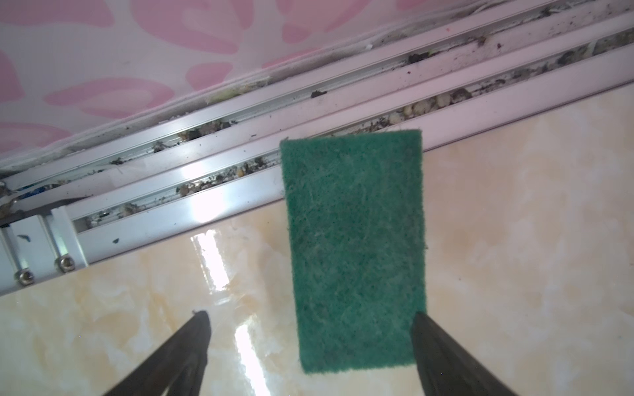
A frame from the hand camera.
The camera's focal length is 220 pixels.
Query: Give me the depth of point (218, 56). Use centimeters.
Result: The camera is 13.6 cm from point (218, 56).
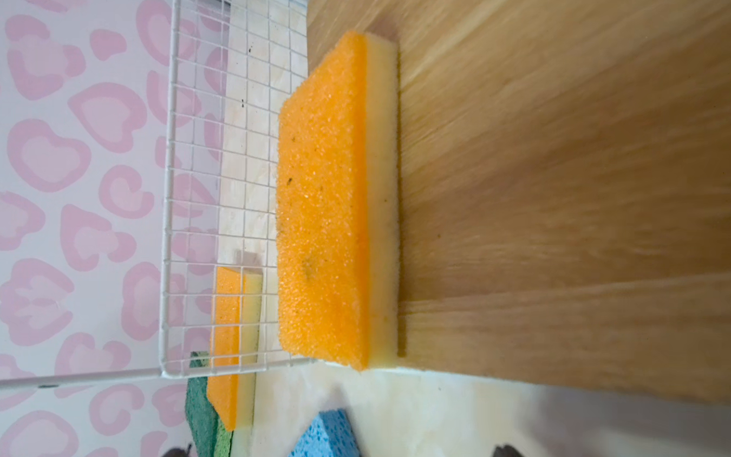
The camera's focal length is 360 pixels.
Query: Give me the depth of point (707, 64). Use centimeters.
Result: The camera is 7.5 cm from point (707, 64).
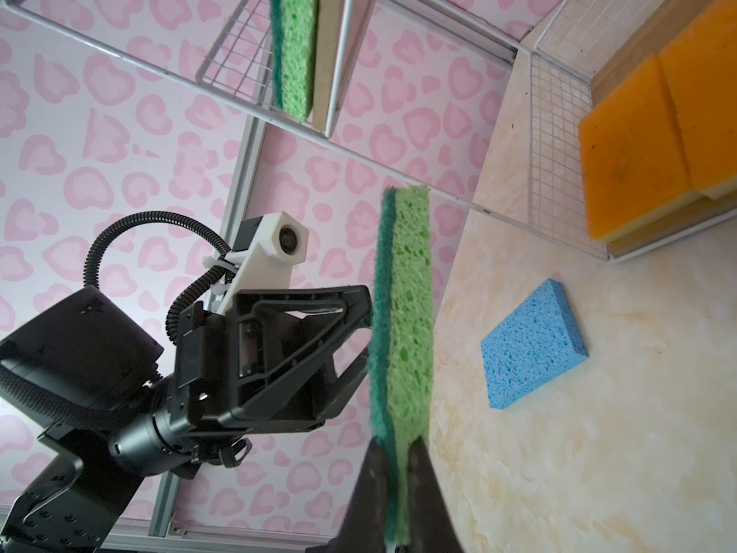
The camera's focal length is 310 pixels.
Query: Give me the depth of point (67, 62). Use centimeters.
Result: The camera is 53.5 cm from point (67, 62).
